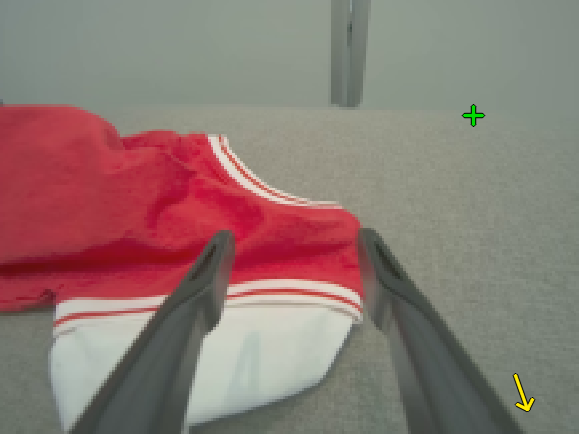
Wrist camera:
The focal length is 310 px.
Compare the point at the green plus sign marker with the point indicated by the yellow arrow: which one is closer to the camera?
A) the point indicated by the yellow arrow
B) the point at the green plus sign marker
A
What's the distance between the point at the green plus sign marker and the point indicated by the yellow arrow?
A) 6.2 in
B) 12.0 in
B
